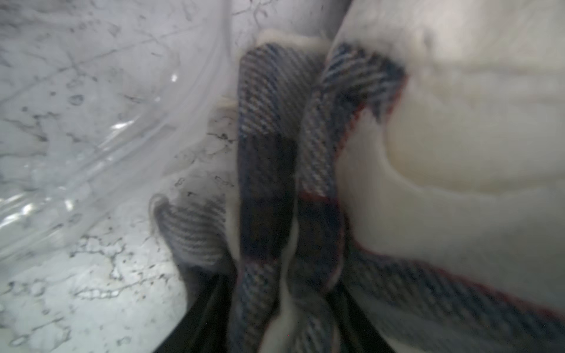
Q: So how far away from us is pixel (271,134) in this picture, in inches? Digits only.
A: 3.0
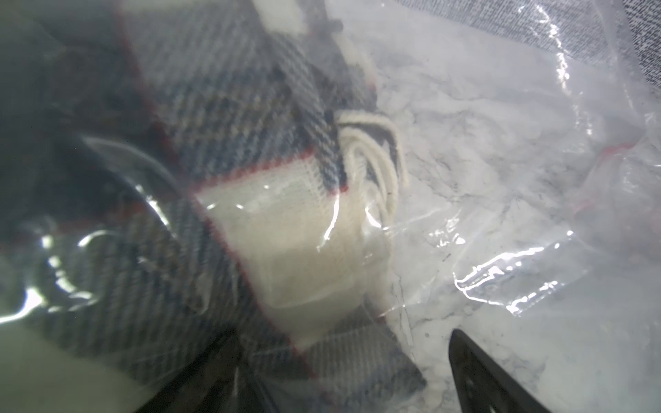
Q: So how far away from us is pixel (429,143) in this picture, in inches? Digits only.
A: 6.9
